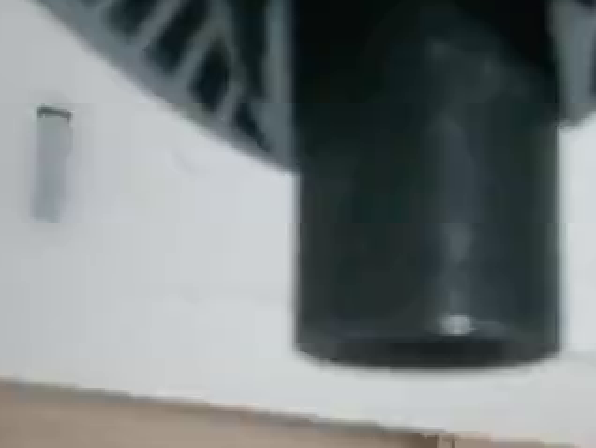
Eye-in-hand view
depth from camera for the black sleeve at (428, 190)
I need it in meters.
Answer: 0.082 meters
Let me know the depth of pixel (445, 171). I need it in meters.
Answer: 0.082 meters
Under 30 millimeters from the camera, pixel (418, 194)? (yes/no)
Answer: No
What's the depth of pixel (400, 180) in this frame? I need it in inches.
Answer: 3.3 inches
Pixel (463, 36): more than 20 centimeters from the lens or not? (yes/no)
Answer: No
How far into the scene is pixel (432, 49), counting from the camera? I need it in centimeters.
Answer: 8.2 centimeters
